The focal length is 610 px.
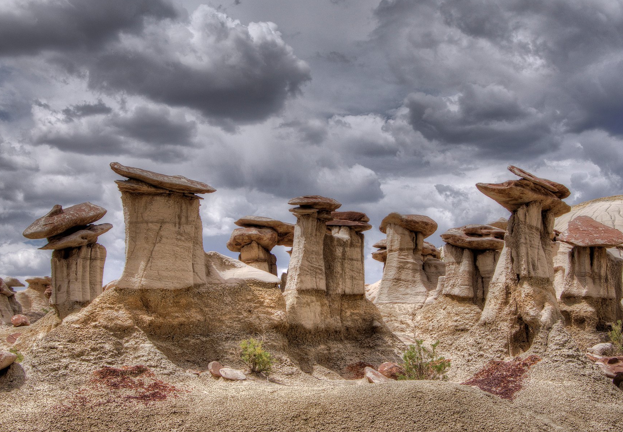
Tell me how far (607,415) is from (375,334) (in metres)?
6.06

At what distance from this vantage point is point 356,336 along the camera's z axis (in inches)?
594

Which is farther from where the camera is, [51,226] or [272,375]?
[51,226]

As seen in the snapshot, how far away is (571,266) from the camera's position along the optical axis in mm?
17055

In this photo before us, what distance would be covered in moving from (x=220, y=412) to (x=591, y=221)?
12.9m

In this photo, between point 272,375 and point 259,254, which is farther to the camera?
point 259,254

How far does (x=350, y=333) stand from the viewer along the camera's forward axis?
49.3 ft

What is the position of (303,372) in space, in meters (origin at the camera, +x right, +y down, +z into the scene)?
(-0.17, 3.13, 12.18)

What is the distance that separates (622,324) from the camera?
16.8 m

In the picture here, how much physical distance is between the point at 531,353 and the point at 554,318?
0.95 m

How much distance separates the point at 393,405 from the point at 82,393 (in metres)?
4.56

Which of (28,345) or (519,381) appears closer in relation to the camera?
(519,381)

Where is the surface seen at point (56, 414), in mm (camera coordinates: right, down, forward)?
(-3403, 2647, 8155)

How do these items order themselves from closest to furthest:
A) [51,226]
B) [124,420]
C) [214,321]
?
[124,420] → [214,321] → [51,226]

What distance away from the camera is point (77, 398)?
8748 millimetres

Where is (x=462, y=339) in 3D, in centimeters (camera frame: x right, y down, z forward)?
(358, 292, 1444)

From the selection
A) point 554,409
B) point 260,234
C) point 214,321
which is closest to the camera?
point 554,409

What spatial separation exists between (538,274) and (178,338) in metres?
8.04

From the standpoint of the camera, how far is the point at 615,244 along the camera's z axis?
53.1 feet

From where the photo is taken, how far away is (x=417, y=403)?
8737 mm

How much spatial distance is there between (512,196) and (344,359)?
17.7 feet

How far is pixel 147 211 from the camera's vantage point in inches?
470

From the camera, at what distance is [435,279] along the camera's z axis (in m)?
19.9
